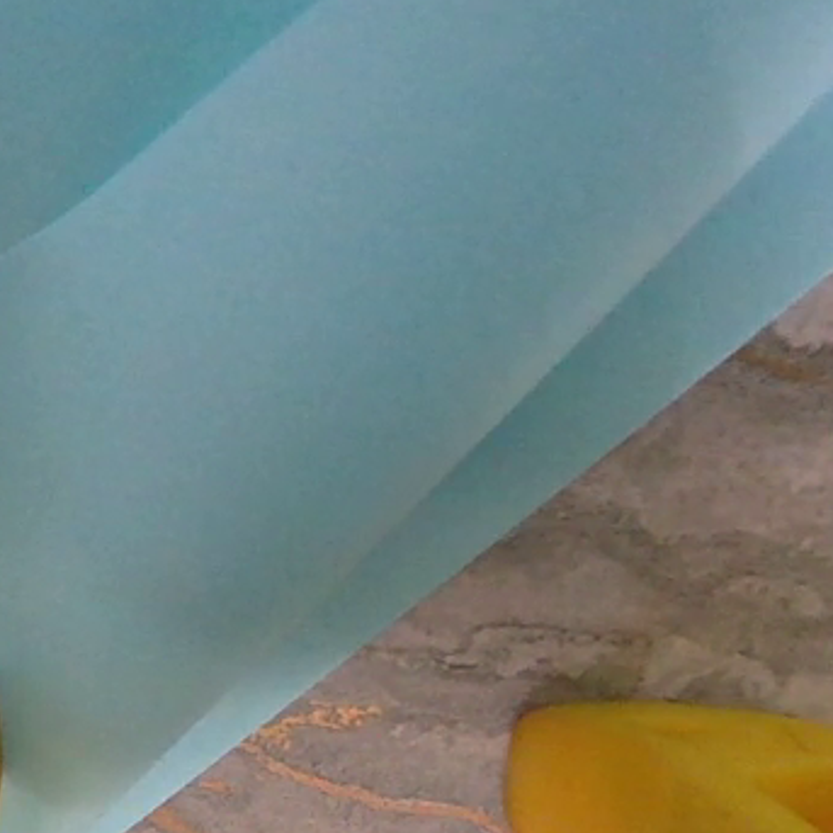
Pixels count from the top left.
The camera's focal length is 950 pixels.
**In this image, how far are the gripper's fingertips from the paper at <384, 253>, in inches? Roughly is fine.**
about 2 inches

